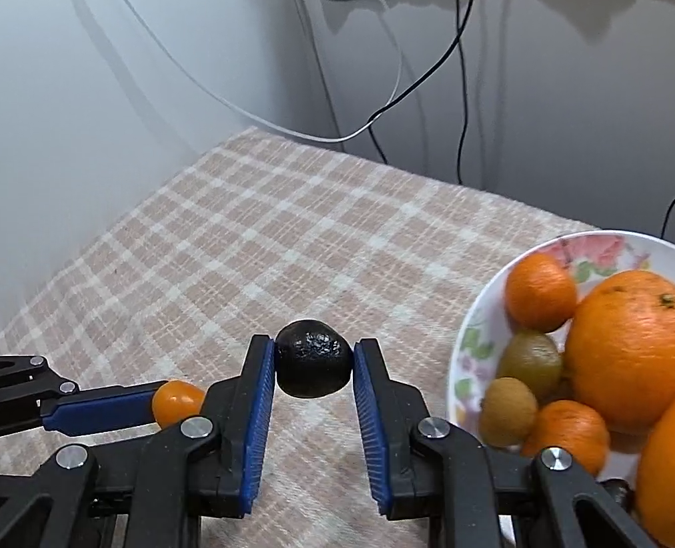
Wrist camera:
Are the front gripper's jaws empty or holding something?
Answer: The front gripper's jaws are holding a round black object.
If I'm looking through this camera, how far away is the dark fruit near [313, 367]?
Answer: 11.4cm
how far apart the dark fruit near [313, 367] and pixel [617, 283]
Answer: 13.4cm
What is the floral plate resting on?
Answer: The floral plate is on a checked cloth.
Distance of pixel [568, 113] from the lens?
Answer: 33.6cm
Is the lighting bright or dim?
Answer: Fairly soft and somewhat dim
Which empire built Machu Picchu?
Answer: The Inca Empire
